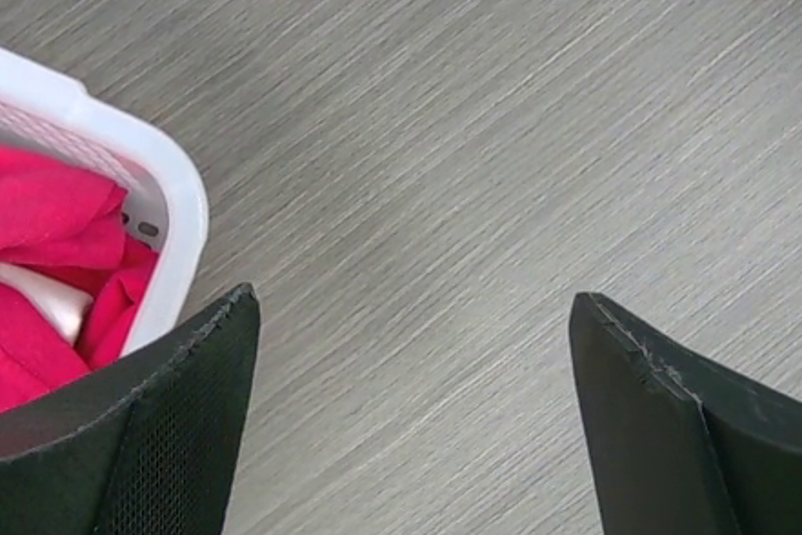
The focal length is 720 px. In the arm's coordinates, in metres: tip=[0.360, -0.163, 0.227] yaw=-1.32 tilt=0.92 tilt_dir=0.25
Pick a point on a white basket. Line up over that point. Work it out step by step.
White basket: pixel (8, 100)
Spot straight below the gripper: (421, 271)
Offset right in the image ≈ -0.147 m
Offset up in the image ≈ 0.064 m
Image right, in the arm's axes = (cos(yaw), sin(yaw)) = (cos(-1.32), sin(-1.32)) = (0.248, -0.969)
Image up, in the arm's axes = (-sin(yaw), cos(yaw)) = (0.969, 0.248)
Move = offset right * image right + offset up * image up = -0.147 * (0.248, -0.969) + 0.064 * (0.969, 0.248) = (0.026, 0.158) m
Target = tip + move = (0.360, -0.163) + (0.026, 0.158) = (0.386, -0.005) m
Distance to move = sqrt(0.026^2 + 0.158^2) = 0.160 m
Lined up already (within 0.02 m)? 0.160 >= 0.02, so no
